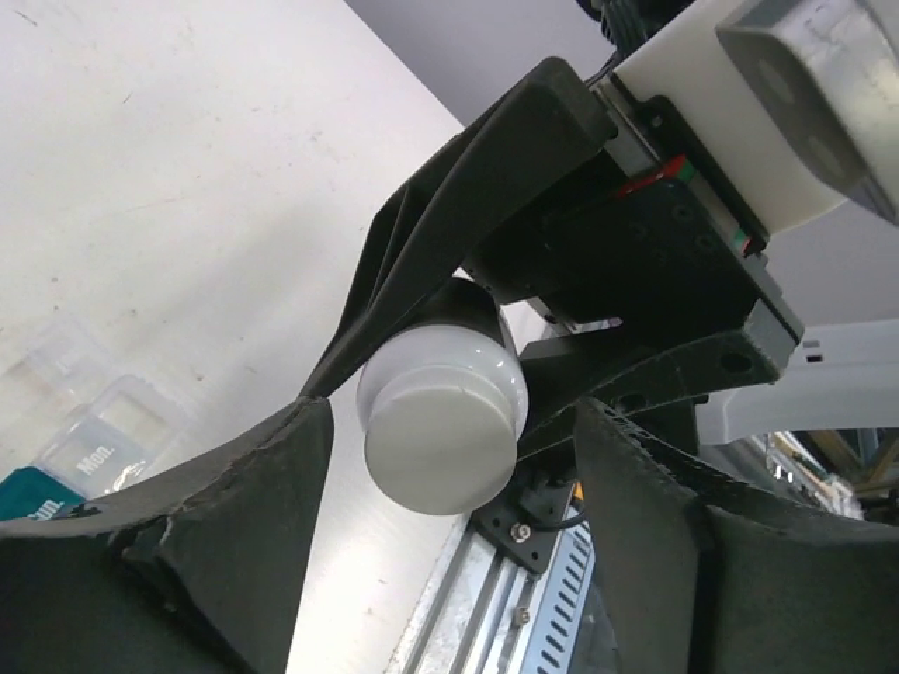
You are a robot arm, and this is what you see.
**Estimate the white round-capped plastic bottle at [441, 399]'s real width, not how big it looks in the image.
A. 3.0 centimeters
B. 11.3 centimeters
C. 4.7 centimeters
D. 7.3 centimeters**
C

**What distance separates the white round-capped plastic bottle at [441, 399] from the camera?
A. 13.5 centimeters
B. 8.6 centimeters**
A

